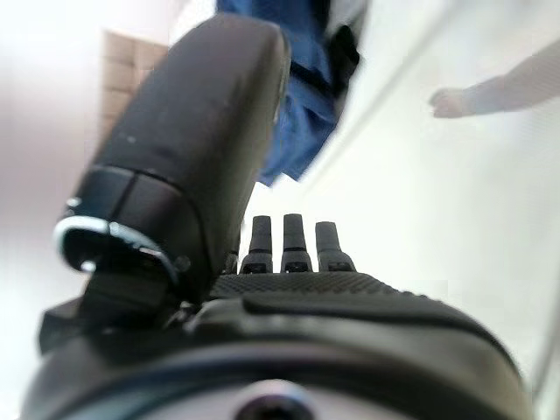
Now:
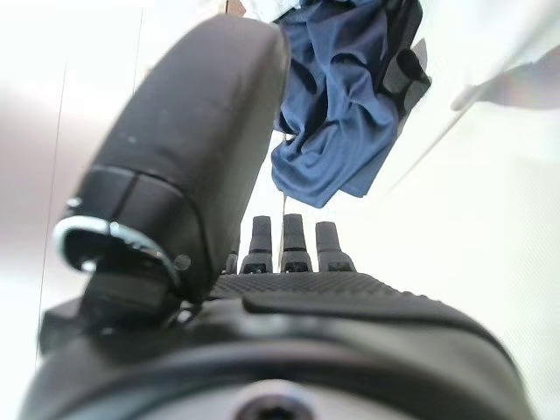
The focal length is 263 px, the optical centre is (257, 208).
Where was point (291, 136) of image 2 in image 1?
hidden
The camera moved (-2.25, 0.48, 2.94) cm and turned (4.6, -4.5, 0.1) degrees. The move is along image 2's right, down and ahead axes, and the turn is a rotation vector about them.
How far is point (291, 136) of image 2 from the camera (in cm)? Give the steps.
Same point in image 1: hidden, so can't triangulate
Estimated depth ≈ 46.5 cm
